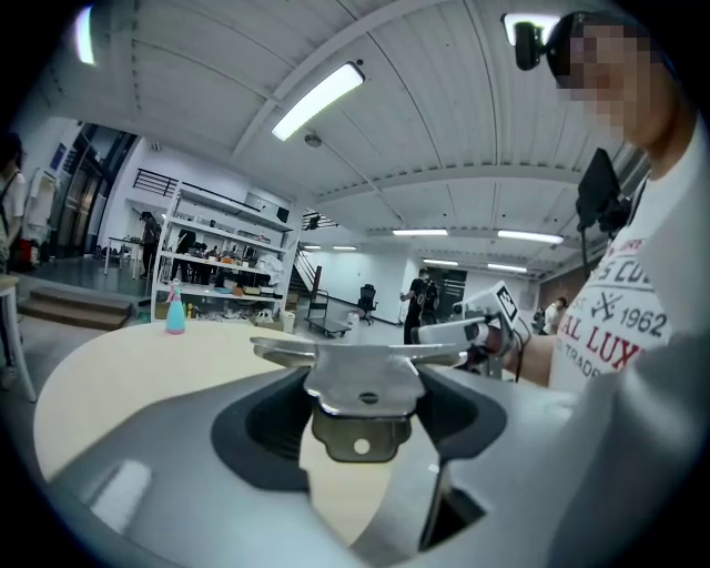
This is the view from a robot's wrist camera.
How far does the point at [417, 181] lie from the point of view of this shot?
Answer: Estimated at 204.1 centimetres.
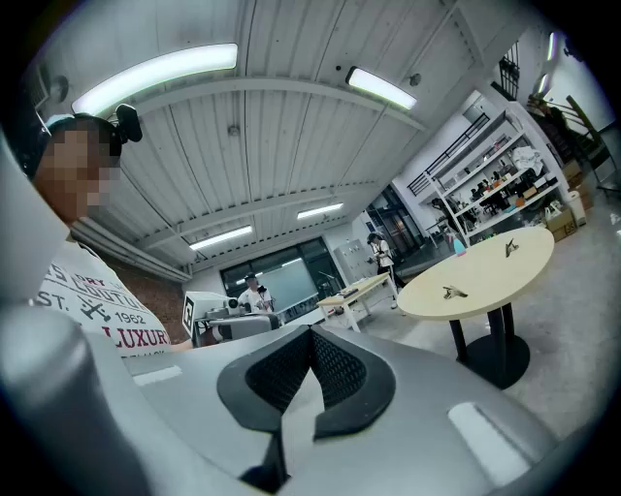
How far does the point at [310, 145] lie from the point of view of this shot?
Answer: Estimated at 183.2 centimetres.
